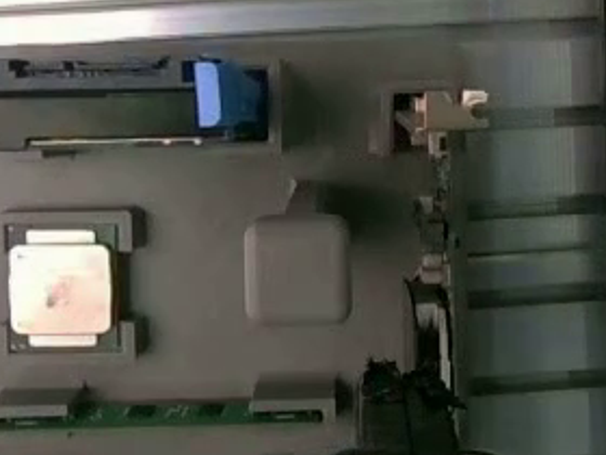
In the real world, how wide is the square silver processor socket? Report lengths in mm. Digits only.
42

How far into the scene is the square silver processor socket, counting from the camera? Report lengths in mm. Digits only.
355

